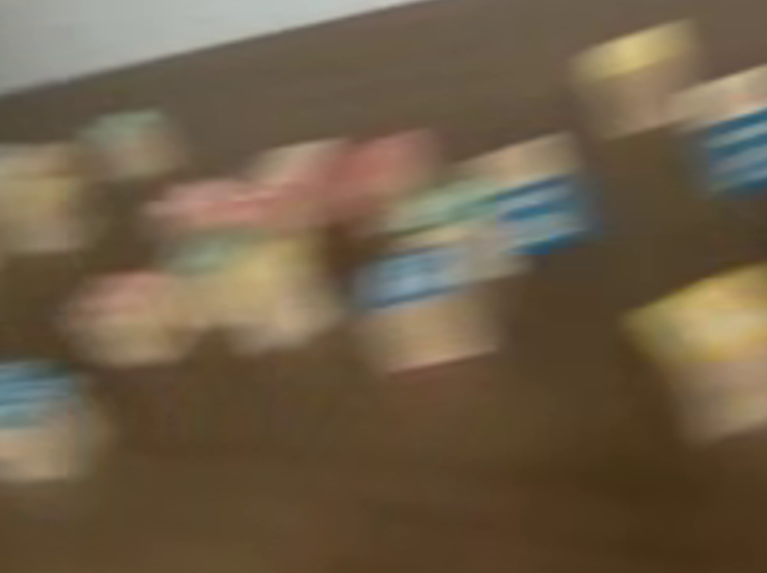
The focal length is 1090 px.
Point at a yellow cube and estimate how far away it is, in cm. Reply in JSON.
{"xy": [731, 340], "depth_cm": 30.4}
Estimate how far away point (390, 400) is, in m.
0.40
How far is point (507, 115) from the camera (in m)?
0.54
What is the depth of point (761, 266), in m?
0.37
